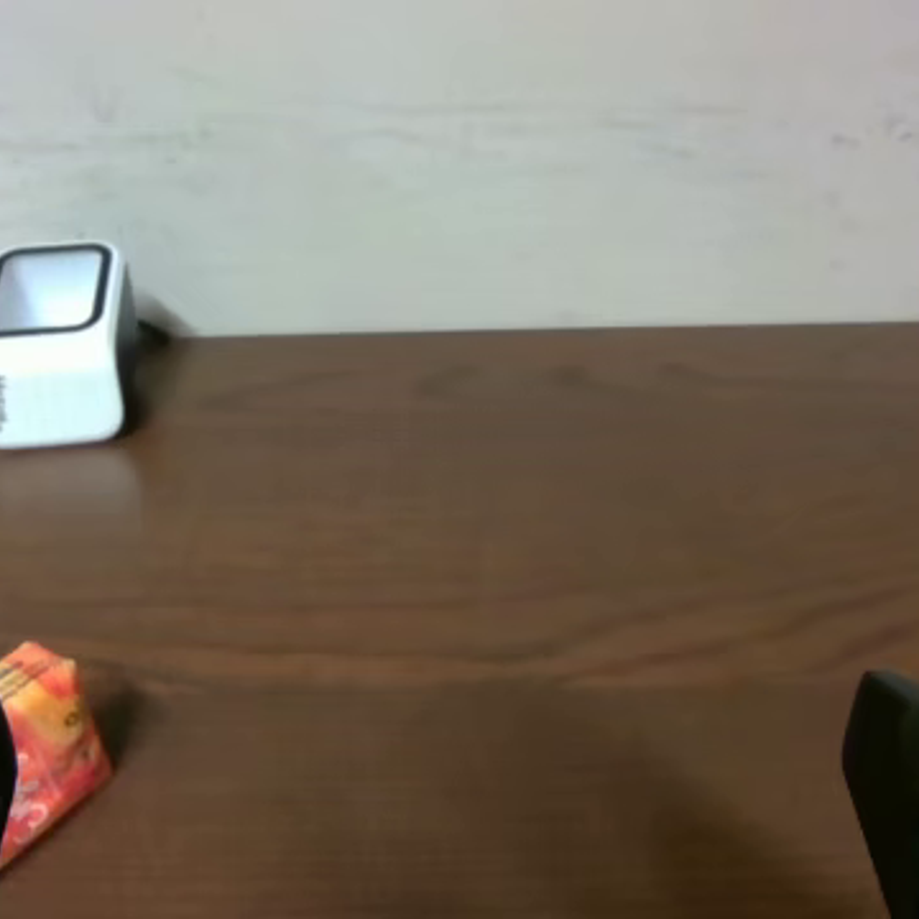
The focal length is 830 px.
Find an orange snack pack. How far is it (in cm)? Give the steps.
Pixel: (31, 675)
Opposite edges: (29, 644), (54, 823)
Size in the image = √((54 - 29)² + (823 - 644)²) = 181 px
Real size ≈ 5.8 cm
Distance = focal length × real size / size in the image = 830 × 5.8 / 181 = 26.6 cm
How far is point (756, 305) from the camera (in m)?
0.58
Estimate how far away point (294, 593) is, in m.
0.36
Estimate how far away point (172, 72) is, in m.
0.52
